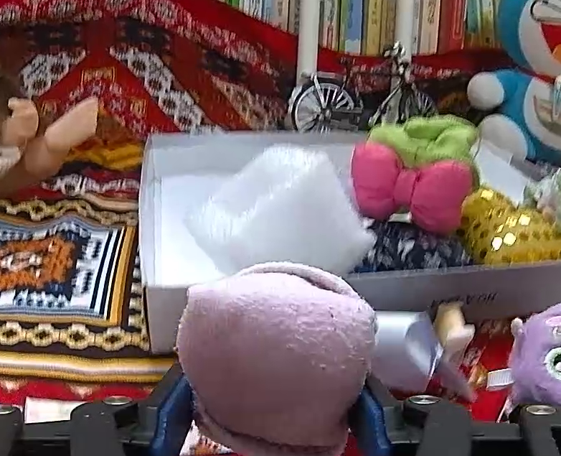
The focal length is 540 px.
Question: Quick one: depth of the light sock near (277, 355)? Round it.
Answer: Approximately 12 cm

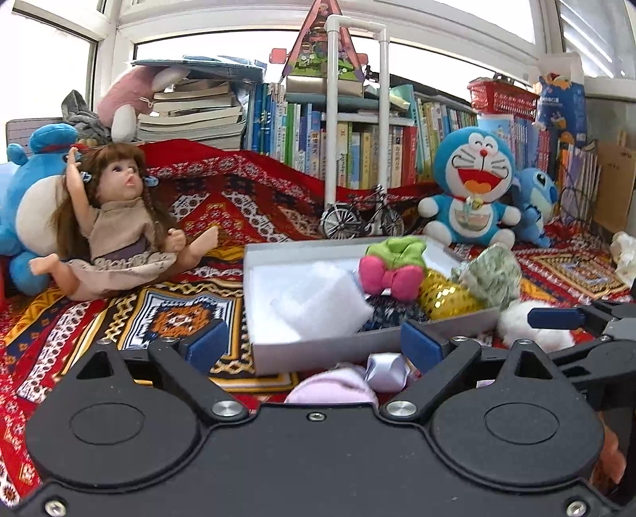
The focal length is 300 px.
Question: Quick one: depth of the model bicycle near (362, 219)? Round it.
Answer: Approximately 59 cm

